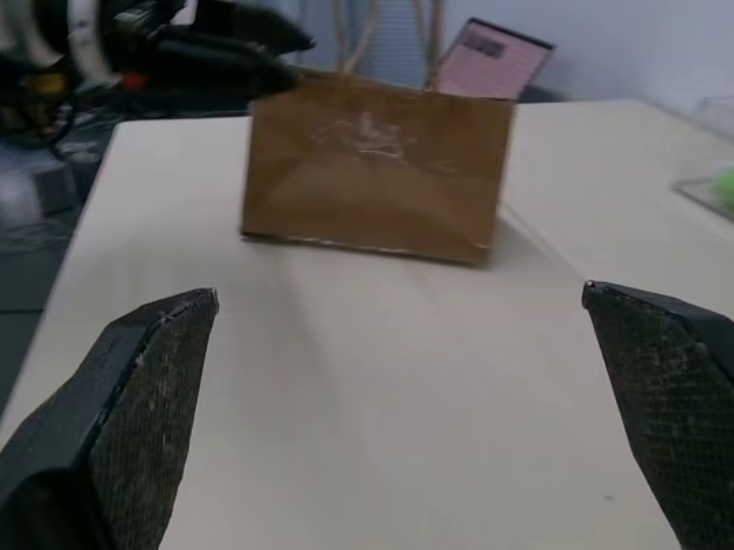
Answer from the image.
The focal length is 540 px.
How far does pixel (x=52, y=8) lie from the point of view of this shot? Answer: 26.6 centimetres.
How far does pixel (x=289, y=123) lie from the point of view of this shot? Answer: 39.6 centimetres.
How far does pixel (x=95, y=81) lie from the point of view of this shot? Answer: 27.3 centimetres.
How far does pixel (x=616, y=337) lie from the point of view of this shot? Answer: 9.3 centimetres.
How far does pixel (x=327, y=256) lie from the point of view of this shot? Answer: 41.2 centimetres.
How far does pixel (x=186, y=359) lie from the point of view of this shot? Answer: 8.6 centimetres.
